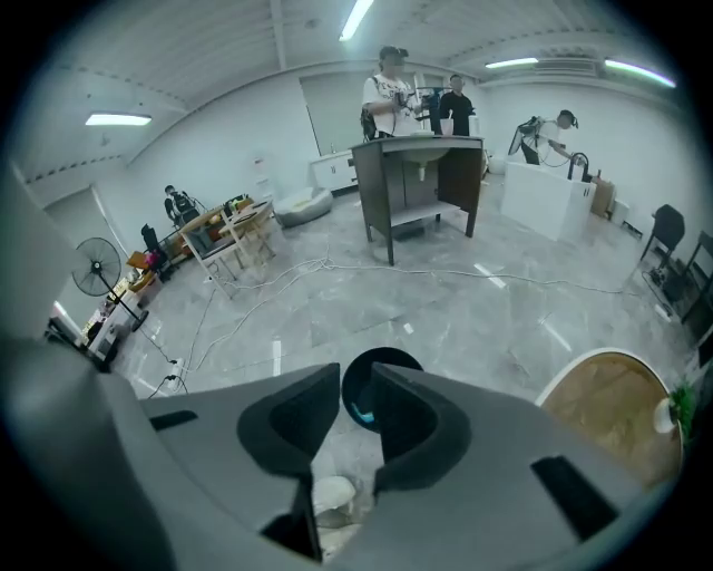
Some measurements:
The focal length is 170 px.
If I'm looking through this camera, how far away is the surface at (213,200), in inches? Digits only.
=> 101.3
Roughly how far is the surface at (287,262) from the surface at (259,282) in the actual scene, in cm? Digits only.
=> 30.4
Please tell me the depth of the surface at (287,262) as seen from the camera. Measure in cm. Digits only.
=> 142.2
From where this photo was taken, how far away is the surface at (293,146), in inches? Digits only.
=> 96.8
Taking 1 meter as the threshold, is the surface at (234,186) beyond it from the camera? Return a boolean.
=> True
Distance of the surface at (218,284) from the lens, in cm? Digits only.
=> 112.9
